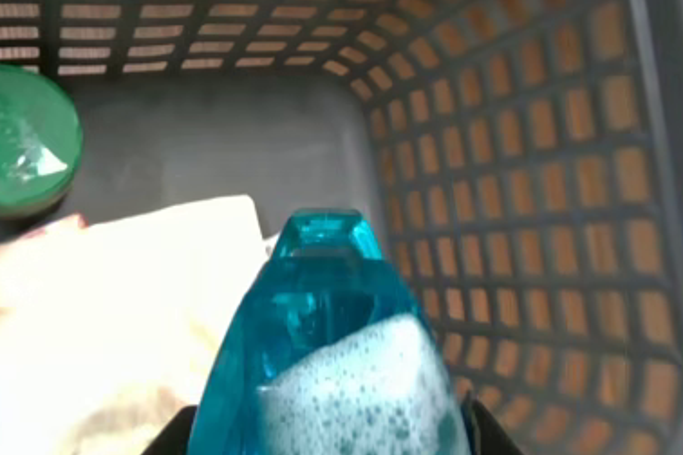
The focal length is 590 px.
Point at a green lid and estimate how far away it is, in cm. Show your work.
Position in the image: (2, 129)
Opposite edges: (3, 65), (3, 213)
Span in the image = 213 - 65 = 148 px
Real span ≈ 6.8 cm
Distance = focal length × real span / span in the image = 590 × 6.8 / 148 = 27.1 cm
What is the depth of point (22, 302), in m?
0.297
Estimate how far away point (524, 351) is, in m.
0.347
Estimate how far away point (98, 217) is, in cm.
35.8
